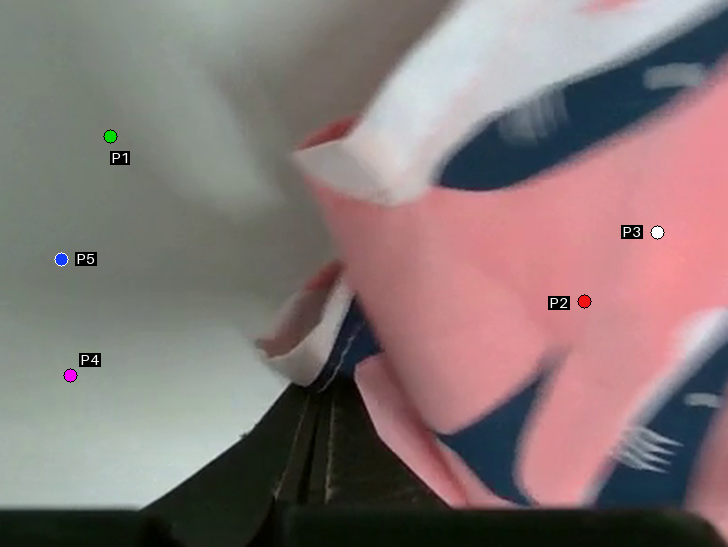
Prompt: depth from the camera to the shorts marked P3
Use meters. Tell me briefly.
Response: It's roughly 0.153 meters from the lens.

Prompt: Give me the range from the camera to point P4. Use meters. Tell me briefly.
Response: That's 0.166 meters.

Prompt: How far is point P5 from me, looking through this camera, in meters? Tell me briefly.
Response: I'd say 0.144 meters.

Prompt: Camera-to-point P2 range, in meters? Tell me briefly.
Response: Somewhere near 0.158 meters.

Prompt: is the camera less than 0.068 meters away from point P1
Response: no

